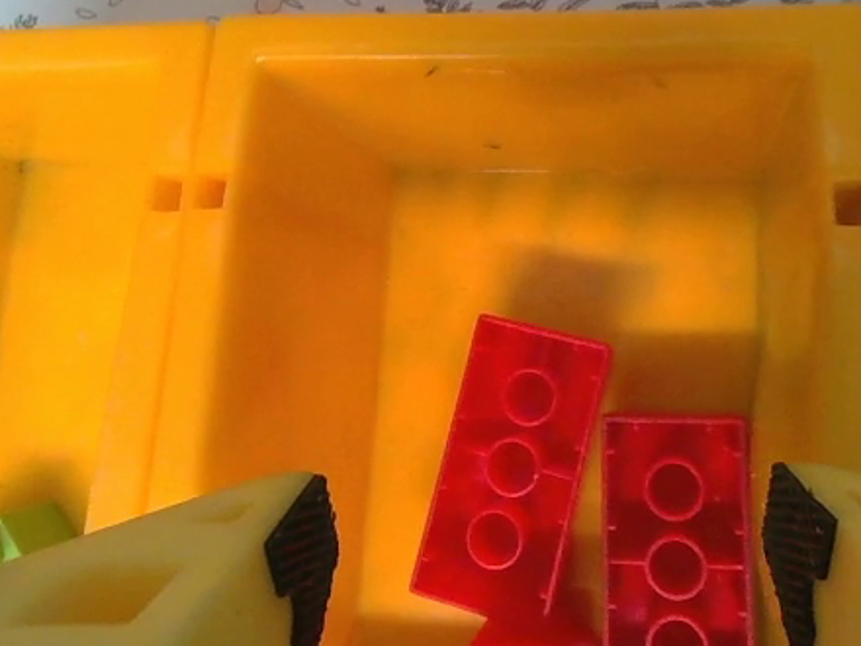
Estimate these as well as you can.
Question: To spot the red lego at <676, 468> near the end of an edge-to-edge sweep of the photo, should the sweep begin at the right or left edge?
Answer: Left

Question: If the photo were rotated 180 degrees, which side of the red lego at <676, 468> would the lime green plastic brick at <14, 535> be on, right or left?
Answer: Right

